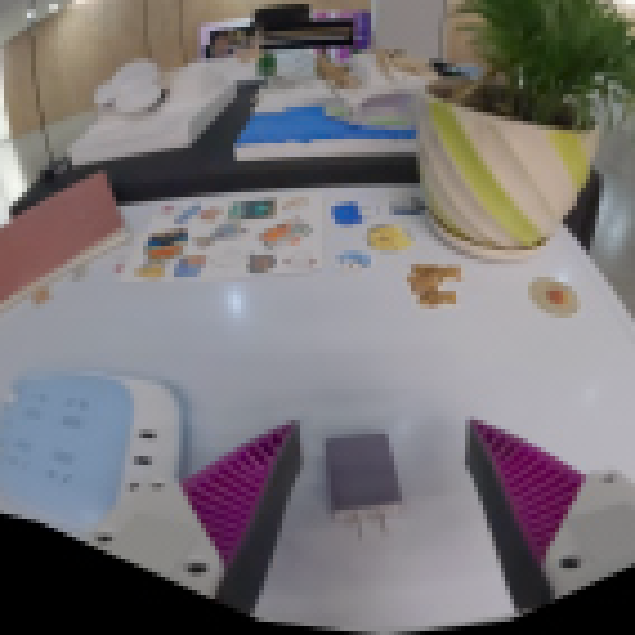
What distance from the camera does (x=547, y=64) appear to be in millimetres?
221

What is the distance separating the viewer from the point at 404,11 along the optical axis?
2.455m

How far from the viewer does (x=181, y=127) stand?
2.319ft

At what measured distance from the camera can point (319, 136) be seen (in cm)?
61.1

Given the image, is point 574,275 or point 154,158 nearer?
point 574,275

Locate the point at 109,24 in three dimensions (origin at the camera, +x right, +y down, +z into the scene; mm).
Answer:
(-3459, -4167, 3899)

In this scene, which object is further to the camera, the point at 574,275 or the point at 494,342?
the point at 574,275

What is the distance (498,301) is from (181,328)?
0.279m

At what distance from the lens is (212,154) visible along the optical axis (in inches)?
26.35

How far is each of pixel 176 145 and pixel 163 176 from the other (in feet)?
0.505

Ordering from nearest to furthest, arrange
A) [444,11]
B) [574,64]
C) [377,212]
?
1. [574,64]
2. [377,212]
3. [444,11]

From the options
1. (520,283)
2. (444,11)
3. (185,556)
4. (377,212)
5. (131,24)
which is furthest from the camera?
(131,24)

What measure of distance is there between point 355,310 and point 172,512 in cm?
25.0

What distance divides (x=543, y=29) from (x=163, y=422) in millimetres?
400

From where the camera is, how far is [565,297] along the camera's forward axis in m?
0.315

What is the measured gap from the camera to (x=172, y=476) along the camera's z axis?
20.9 cm

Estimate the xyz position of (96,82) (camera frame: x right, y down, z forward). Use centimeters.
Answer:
(-371.9, -345.9, 451.3)

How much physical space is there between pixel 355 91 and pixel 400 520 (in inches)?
26.55

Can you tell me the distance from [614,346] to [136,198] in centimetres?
72.8

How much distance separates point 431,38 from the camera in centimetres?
258.6

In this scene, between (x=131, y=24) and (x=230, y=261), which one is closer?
(x=230, y=261)

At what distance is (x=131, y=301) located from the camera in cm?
35.4

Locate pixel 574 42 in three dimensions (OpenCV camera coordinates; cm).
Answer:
(19.1, -21.3, 19.5)
